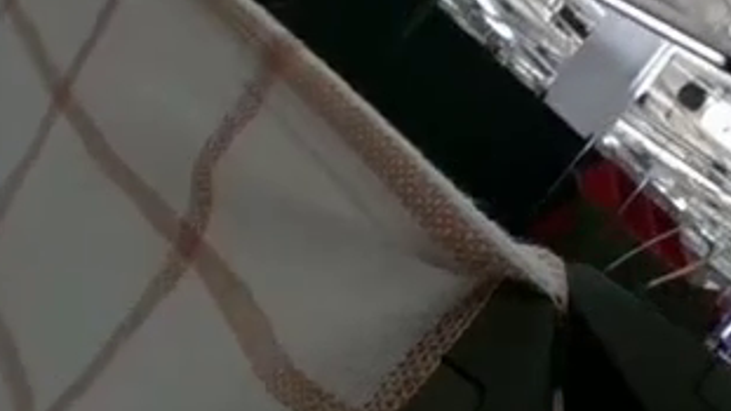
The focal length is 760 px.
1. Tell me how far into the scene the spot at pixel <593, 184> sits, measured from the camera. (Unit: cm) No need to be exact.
381 centimeters
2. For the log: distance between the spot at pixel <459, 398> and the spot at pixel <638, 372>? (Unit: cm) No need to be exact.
2 centimeters
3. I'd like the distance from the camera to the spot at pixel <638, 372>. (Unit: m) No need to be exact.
0.07 meters
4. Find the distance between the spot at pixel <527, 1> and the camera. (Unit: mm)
4037 millimeters
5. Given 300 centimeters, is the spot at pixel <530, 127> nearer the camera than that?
No
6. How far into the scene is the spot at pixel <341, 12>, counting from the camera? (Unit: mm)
3511 millimeters
